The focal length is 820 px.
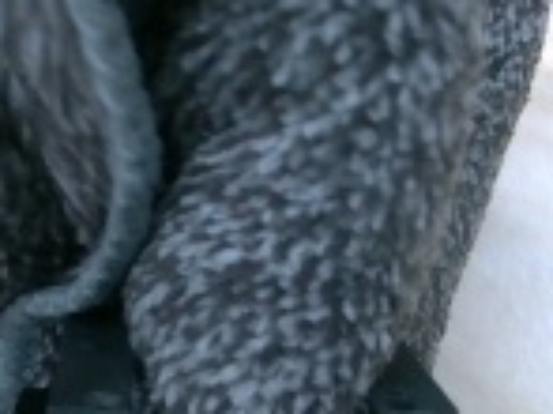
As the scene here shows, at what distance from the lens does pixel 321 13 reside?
0.071 m

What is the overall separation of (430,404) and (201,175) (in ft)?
0.097

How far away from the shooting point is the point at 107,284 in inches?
3.21

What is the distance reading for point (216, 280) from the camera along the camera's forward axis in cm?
7.1

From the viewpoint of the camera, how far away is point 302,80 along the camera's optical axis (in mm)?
72

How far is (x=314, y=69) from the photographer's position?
0.235 ft

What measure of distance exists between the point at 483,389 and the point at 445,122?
83 millimetres

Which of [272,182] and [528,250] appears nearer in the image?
[272,182]

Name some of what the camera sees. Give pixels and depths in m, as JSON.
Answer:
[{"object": "grey fuzzy cloth", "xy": [253, 126], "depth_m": 0.073}]

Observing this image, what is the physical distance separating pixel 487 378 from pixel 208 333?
3.44 inches

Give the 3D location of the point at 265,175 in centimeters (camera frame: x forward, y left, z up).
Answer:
(7.2, 0.1, 0.3)

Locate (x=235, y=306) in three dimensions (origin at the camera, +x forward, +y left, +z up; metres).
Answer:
(0.071, 0.004, -0.009)

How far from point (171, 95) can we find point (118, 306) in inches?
0.91

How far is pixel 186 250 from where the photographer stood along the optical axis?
0.073 metres

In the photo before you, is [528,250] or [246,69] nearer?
[246,69]

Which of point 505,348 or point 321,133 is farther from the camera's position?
point 505,348

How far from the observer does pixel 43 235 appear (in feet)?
0.269

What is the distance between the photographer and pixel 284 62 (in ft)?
0.236
